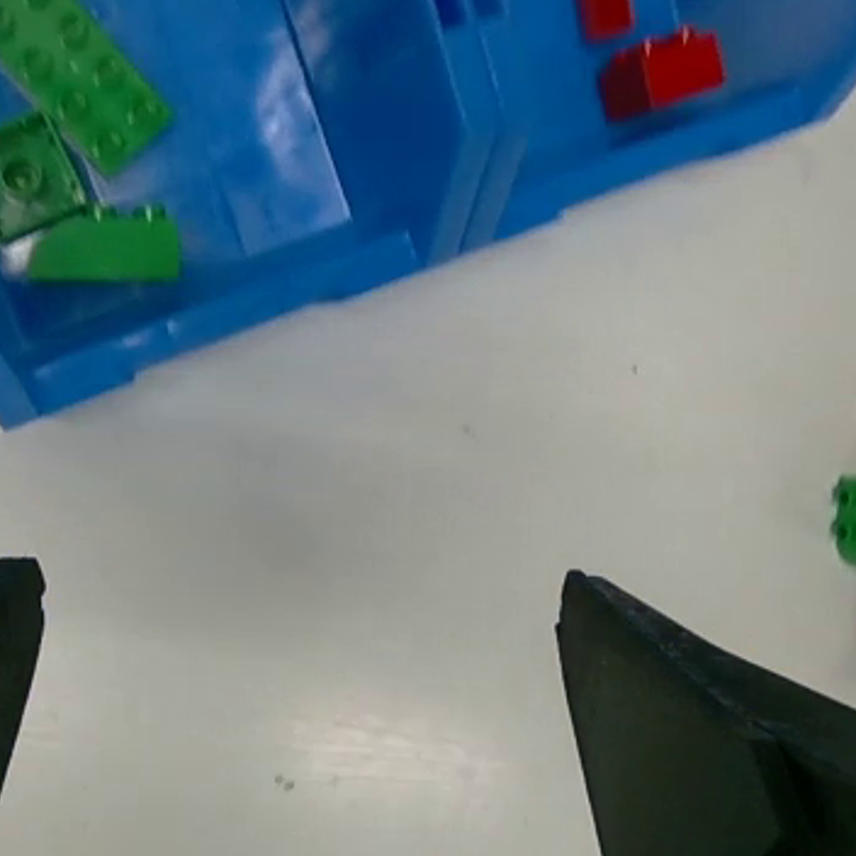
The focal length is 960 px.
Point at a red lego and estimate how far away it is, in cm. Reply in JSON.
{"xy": [606, 3], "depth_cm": 35.3}
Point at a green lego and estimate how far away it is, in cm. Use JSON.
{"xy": [32, 23], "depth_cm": 30.1}
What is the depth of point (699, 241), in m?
0.394
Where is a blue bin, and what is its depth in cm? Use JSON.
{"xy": [378, 71], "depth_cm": 27.9}
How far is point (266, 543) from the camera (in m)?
0.367
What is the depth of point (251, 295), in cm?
29.4
